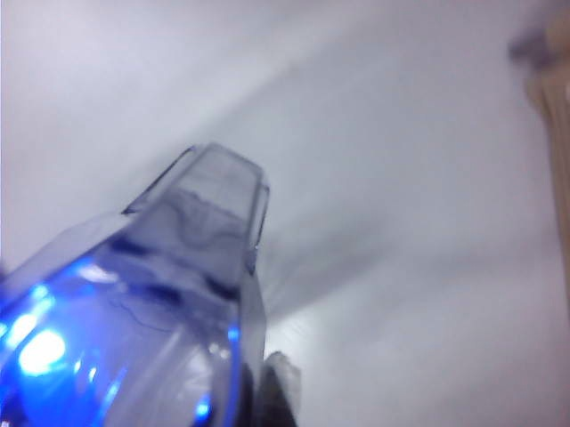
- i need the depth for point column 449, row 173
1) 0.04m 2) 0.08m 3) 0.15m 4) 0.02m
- 3)
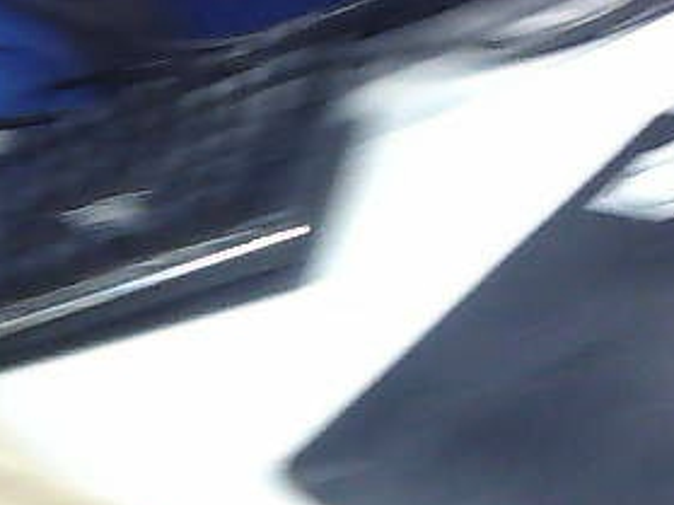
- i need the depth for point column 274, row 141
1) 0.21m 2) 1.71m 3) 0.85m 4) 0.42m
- 4)
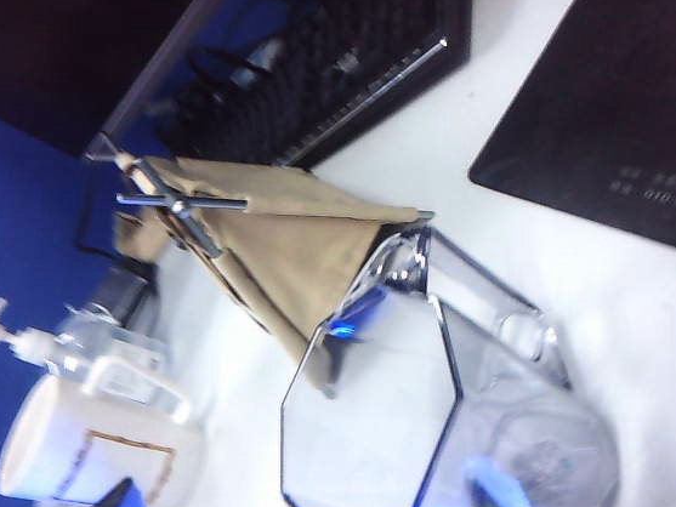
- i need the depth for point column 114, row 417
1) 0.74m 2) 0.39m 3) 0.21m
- 2)
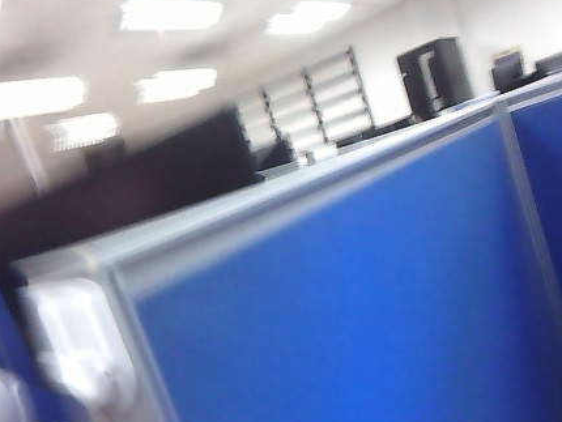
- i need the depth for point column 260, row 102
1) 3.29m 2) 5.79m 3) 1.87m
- 2)
